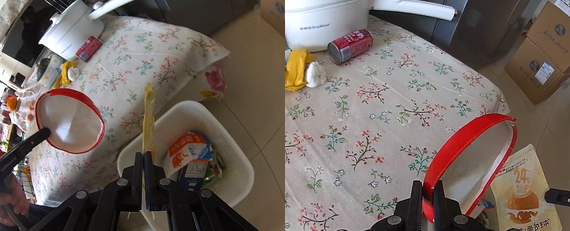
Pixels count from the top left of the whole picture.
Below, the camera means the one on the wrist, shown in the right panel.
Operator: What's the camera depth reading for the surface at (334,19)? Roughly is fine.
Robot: The surface at (334,19) sits 27 centimeters from the camera.
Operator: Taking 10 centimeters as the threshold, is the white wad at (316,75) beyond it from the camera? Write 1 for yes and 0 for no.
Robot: 1
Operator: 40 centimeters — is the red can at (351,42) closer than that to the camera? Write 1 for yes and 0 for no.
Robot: 1
